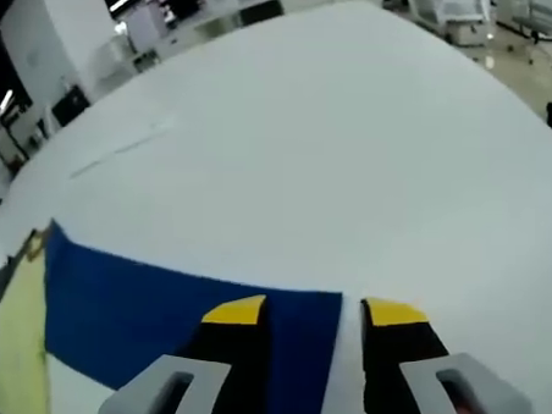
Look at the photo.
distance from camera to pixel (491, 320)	9 cm
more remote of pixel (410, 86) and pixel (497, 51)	pixel (497, 51)
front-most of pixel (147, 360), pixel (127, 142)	pixel (147, 360)
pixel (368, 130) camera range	20 cm
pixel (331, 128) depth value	22 cm
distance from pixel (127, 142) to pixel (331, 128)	35 cm
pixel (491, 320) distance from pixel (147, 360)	21 cm
